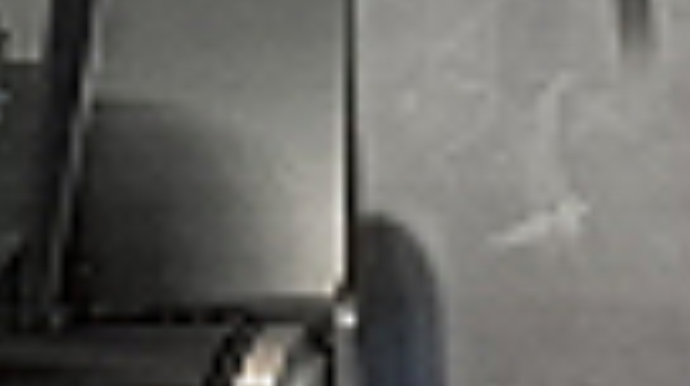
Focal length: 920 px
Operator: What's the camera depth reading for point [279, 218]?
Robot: 0.480m
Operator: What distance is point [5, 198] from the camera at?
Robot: 0.507m
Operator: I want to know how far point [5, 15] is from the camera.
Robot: 0.539m
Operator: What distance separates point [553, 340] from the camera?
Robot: 0.402m
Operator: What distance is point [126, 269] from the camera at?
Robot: 0.503m
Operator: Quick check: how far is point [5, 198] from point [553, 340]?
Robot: 0.305m
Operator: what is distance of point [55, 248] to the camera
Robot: 0.515m
